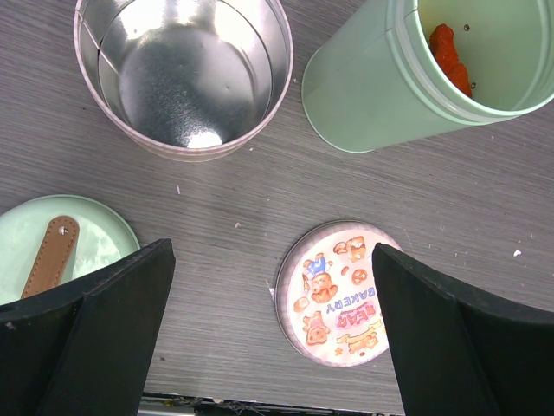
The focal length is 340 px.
The empty steel tin at [186, 74] is how far from the camera, in metres? Digits only.
0.272
Determine the distance from the mint-green lid at [52, 251] to pixel [217, 355]. [metres] Digits only.
0.154
Determine whether pixel [291, 48] is located at a distance greater than 0.14 meters from the camera. True or false?
true
